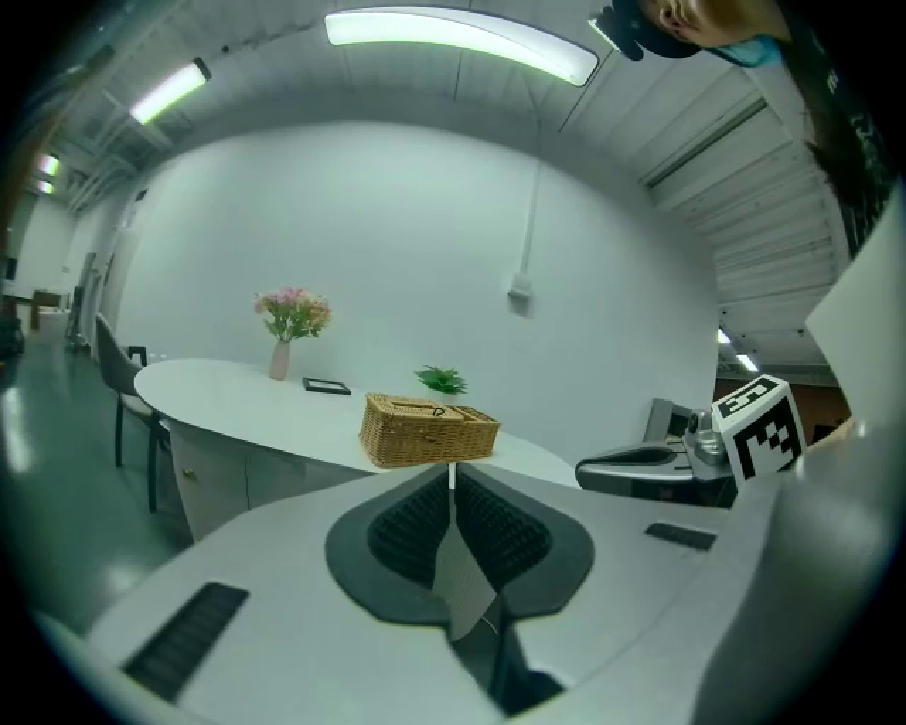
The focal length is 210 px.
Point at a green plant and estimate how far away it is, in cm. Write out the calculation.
Position in the image: (445, 380)
Edge pixels: (419, 377), (466, 383)
Size in the image = sqrt((466 - 419)^2 + (383 - 377)^2) = 47 px
True size: about 16.2 cm
Distance from the camera = focal length * true size / size in the image = 210 * 16.2 / 47 = 72.4 cm
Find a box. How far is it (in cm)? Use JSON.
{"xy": [428, 428], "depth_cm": 39.2}
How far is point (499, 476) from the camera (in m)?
0.090
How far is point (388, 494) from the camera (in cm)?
7.0
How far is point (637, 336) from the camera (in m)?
1.015
